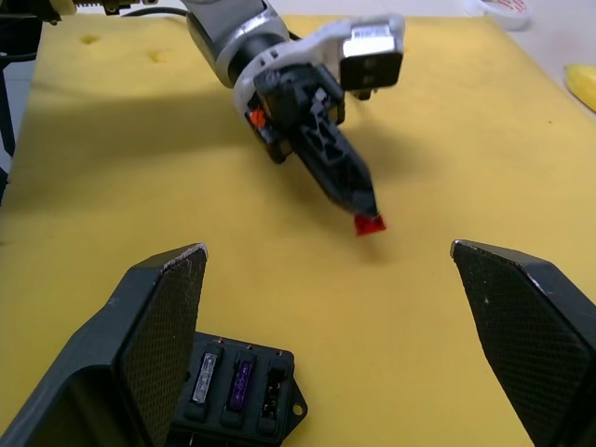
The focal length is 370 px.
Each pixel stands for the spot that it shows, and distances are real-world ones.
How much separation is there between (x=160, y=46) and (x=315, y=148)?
0.678ft

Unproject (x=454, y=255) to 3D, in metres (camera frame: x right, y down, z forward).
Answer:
(0.045, 0.010, 0.104)

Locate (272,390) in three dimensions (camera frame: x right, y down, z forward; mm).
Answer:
(-11, 74, 158)

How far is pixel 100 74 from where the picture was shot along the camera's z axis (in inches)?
11.49

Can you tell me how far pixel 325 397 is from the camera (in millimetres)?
180

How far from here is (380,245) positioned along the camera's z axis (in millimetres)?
238

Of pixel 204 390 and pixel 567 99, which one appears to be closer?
pixel 204 390

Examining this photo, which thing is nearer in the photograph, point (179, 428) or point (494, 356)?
point (494, 356)

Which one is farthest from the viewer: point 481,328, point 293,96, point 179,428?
point 293,96

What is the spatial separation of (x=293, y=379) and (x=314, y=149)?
127mm

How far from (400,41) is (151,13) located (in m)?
0.260

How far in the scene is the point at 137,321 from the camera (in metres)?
0.062

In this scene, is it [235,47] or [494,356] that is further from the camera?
[235,47]

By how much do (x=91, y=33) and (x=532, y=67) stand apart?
46.6cm

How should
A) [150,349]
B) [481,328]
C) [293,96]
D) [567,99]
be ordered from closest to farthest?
[150,349] → [481,328] → [293,96] → [567,99]

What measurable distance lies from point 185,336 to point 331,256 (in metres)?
0.150

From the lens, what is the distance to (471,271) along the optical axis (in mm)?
94

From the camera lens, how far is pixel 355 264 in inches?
8.93

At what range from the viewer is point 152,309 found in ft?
0.216

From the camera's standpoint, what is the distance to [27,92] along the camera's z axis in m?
0.272

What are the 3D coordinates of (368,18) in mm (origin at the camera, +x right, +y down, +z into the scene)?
(45, -130, 233)

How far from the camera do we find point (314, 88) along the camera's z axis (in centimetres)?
22.3
